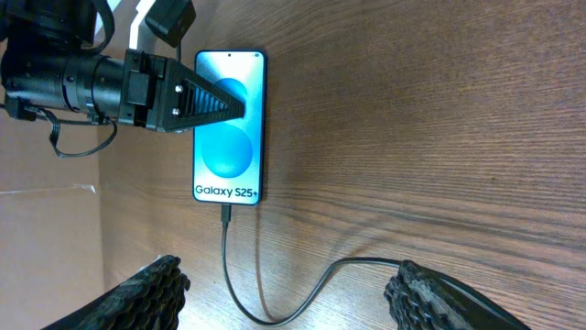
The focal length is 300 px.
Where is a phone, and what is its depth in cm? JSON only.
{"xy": [229, 143], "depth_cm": 30.9}
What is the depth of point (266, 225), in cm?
31.6
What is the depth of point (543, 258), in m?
0.155
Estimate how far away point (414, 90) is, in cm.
20.1
